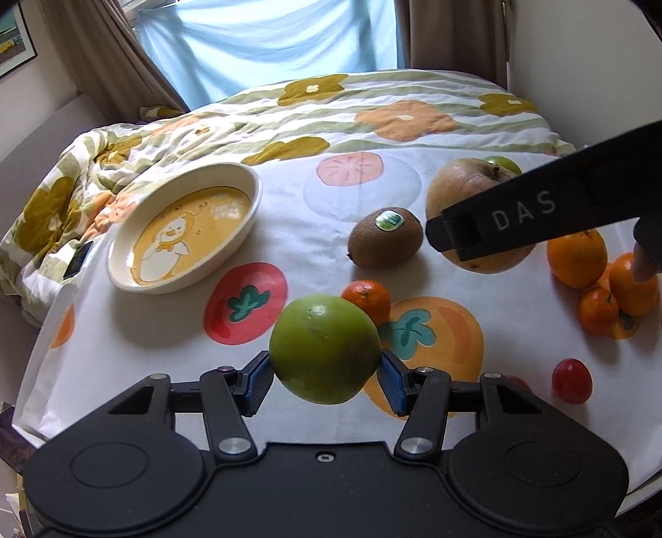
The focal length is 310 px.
[request] From the camera, how far is the point at column 536, row 114? Answer in a sentence.
[reply] The depth is 66.1 cm.
[request] From the camera, how far is the point at column 538, row 372? Answer in a sentence.
[reply] The depth is 17.7 cm.
[request] From the camera, how far is the point at column 200, row 294? Answer in a sentence.
[reply] The depth is 27.3 cm.
